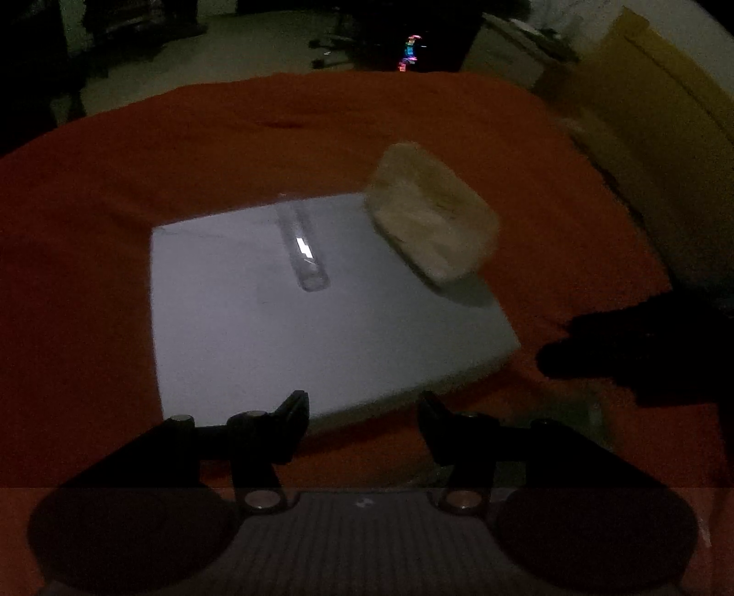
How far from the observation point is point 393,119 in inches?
22.34

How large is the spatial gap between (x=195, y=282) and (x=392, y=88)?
0.561 metres

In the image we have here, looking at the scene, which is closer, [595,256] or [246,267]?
[246,267]

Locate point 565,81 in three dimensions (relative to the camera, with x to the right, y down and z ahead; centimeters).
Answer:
(63.2, -65.2, 72.3)

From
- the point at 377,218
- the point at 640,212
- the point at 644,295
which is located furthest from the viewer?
the point at 640,212

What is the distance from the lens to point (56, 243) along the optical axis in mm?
343

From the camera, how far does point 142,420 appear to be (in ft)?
0.928

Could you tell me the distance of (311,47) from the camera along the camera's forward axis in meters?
1.657

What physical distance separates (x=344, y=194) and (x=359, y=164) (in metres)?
0.110

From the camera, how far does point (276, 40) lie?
5.462ft

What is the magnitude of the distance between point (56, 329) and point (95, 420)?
124 mm

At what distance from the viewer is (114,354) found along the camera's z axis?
304mm

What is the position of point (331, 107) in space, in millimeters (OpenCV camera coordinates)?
(-33, -352, 556)

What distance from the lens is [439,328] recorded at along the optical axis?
0.349m

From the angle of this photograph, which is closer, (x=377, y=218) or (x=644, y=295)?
(x=377, y=218)

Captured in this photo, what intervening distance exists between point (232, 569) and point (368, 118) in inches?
25.18

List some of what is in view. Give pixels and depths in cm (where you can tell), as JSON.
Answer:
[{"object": "flat white lid", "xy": [321, 330], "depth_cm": 33.3}, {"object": "cardboard box", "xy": [642, 92]}, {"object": "orange cloth", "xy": [115, 206], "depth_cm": 38.5}, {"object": "clear tube", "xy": [303, 248]}]

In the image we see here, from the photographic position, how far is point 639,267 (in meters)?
0.532
